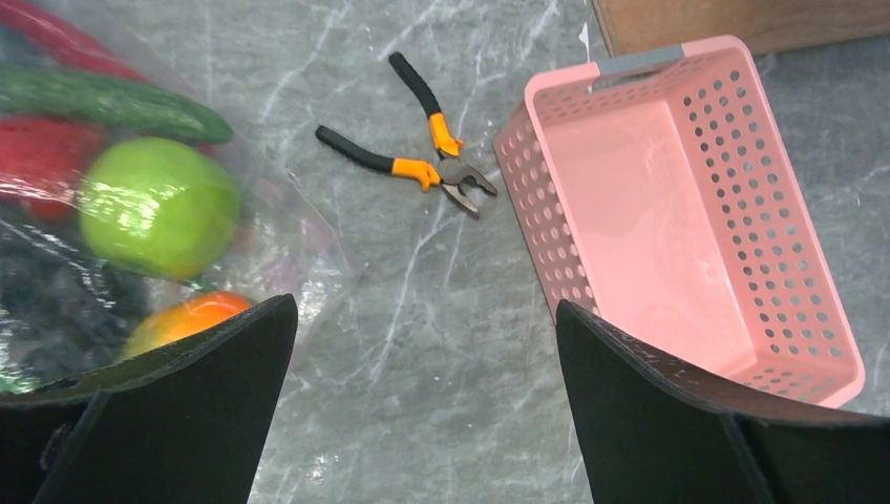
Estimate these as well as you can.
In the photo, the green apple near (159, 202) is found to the left of the gripper.
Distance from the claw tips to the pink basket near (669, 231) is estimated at 345 mm.
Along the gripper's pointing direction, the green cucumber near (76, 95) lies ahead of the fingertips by 137 mm.
